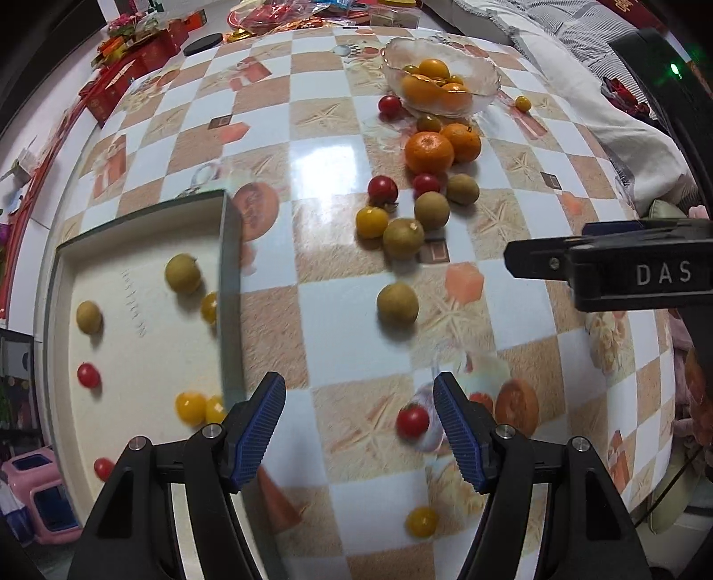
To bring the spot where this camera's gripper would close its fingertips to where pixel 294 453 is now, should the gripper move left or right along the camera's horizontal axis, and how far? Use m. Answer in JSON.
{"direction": "left", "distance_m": 0.041}

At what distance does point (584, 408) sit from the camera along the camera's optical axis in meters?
0.165

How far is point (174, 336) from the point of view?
16.0 cm

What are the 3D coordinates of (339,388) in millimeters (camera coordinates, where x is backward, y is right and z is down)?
(-164, -12, 52)

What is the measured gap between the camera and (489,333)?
176mm

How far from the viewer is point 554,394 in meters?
0.167

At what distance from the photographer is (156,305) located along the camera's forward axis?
16.3 centimetres

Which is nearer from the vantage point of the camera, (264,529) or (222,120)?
(264,529)

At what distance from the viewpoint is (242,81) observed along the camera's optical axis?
230mm

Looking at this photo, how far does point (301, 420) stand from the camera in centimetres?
15.8

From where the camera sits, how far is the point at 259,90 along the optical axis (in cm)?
22.4

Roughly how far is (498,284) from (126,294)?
0.290 m

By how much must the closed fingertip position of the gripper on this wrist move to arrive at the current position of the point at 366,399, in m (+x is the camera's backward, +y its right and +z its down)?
(-0.033, 0.005, 0.024)

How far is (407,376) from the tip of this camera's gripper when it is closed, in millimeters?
49

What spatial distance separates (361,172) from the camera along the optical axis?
0.200 meters

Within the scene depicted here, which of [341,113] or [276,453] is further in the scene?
[341,113]

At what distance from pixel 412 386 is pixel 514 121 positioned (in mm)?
314

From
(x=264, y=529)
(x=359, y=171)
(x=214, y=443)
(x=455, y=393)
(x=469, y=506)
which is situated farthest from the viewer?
(x=359, y=171)

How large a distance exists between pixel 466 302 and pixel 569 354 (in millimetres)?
107

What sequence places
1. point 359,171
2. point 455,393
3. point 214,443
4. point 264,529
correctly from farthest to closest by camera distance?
point 359,171, point 264,529, point 455,393, point 214,443

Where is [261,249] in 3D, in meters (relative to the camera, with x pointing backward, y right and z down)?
(-0.181, -0.068, -0.039)

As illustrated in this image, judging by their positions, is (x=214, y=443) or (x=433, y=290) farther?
(x=433, y=290)

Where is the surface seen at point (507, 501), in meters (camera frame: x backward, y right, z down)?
(-0.048, 0.036, 0.048)

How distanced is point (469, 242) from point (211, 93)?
13.36 inches

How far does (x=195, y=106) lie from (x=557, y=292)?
0.425 metres

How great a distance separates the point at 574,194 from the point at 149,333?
0.415 m

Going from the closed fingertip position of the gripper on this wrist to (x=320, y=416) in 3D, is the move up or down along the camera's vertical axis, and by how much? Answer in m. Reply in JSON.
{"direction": "down", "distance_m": 0.034}
